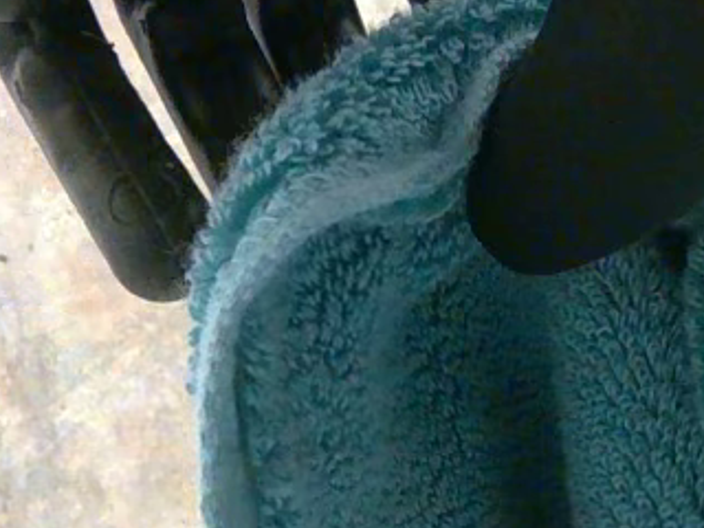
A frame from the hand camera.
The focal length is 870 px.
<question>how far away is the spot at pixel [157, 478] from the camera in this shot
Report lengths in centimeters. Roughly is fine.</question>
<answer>66 cm</answer>
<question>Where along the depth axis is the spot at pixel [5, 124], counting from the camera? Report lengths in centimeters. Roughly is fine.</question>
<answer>68 cm</answer>
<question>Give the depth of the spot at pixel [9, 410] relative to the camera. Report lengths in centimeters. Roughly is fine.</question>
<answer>67 cm</answer>
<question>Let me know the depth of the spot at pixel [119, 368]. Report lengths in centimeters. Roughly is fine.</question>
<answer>67 cm</answer>
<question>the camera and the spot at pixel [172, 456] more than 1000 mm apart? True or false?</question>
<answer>False</answer>
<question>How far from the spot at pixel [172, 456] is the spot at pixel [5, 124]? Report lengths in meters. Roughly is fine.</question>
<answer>0.29 m</answer>
